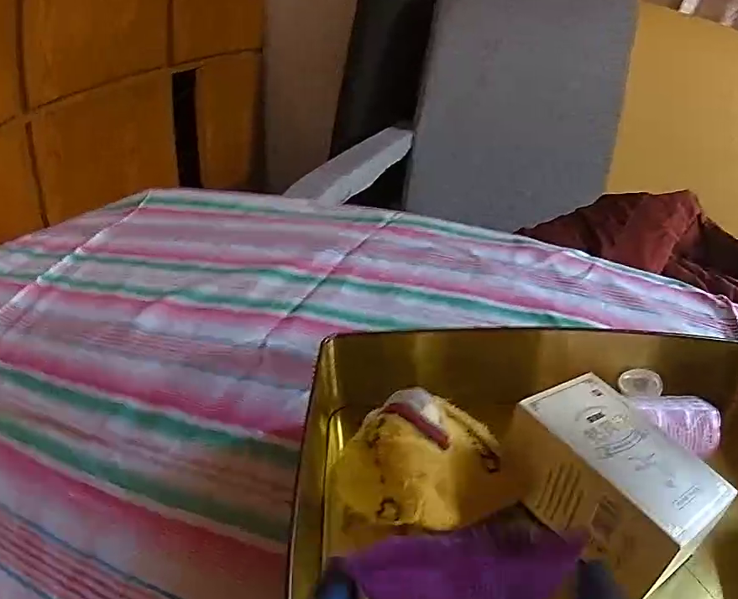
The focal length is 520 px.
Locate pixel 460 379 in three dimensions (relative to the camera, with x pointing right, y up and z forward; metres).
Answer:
(0.051, -0.044, 0.281)

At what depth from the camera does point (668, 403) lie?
0.24 meters

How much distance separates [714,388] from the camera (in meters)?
0.28

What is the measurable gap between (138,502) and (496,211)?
871mm

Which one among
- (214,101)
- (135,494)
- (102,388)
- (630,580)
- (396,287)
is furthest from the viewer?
(214,101)

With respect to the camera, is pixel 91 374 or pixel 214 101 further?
pixel 214 101

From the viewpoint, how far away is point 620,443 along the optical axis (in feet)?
0.63

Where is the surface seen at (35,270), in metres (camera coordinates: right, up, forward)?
(-0.383, 0.060, 0.507)

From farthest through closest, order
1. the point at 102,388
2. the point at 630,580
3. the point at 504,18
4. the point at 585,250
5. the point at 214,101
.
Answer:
the point at 214,101, the point at 504,18, the point at 585,250, the point at 102,388, the point at 630,580

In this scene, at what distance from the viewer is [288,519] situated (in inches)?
8.98

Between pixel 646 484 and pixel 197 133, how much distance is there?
1.11 meters

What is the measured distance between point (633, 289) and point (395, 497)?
0.33m

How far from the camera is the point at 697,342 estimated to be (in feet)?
0.87

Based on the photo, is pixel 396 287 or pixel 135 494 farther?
pixel 396 287

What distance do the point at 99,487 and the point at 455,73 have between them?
0.92m

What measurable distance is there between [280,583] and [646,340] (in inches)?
9.33

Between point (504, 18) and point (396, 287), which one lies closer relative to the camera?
point (396, 287)

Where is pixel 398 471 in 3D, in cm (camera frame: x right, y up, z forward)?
(1.1, -6.8, 19.7)

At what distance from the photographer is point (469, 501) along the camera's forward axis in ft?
0.68

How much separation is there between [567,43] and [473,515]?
924 mm

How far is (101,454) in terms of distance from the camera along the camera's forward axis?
27.0 centimetres

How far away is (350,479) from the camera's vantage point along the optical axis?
0.21m

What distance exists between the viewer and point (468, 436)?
0.22m
